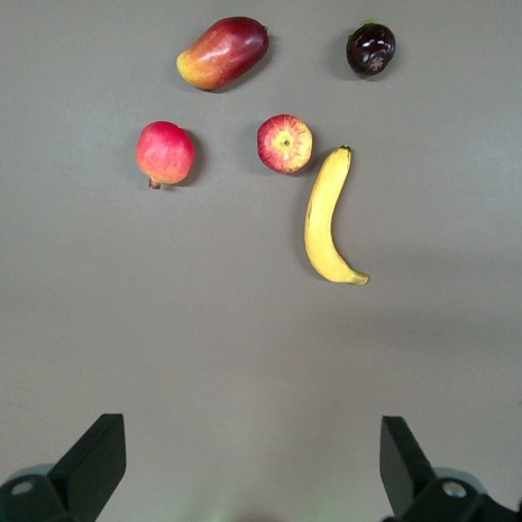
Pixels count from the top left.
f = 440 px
From the jaws, how far left or right is the banana near (324, 257)? Round it. Tell me briefly.
From here, 0.07 metres to the right.
how far till the fingertips are even with the apple near (284, 139)
Round it. Tell me briefly.
The apple near (284, 139): 0.40 metres.
What direction, left or right, puts the gripper in line with the apple near (284, 139)? Tell me briefly.
That's right.
In the camera on the hand, the apple near (284, 139) is how much up or down from the gripper center line? Round it. Tell me briefly.
Offset is 0.20 metres up.
How far in front of the end effector tip, along its axis, is the banana near (324, 257)? Round it. Tell me briefly.
0.44 metres.
